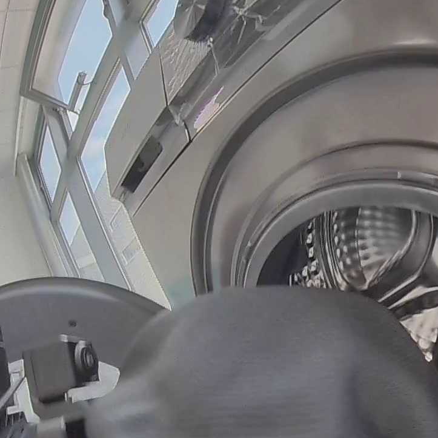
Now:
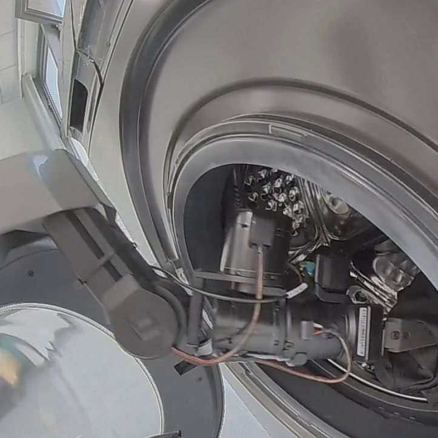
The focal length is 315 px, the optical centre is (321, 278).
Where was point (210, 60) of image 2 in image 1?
[336, 123]
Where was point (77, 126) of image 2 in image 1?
[127, 188]
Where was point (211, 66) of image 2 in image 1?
[336, 128]
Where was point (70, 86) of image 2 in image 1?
[140, 143]
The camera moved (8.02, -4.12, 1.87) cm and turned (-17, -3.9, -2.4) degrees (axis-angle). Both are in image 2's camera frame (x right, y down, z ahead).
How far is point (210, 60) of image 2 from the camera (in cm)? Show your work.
Same point in image 1: (336, 123)
Lens distortion: too large to triangulate
Estimated depth ≈ 13.1 cm
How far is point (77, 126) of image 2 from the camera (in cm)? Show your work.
Same point in image 1: (127, 188)
Lens distortion: too large to triangulate
Estimated depth ≈ 29.8 cm
